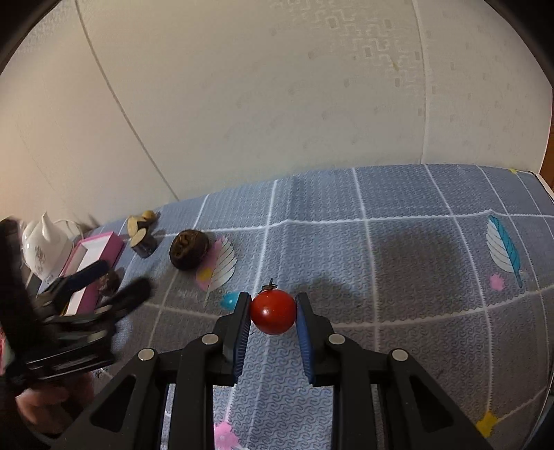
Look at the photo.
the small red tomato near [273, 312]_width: 1.0 inches
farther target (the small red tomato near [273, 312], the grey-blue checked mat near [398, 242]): the grey-blue checked mat
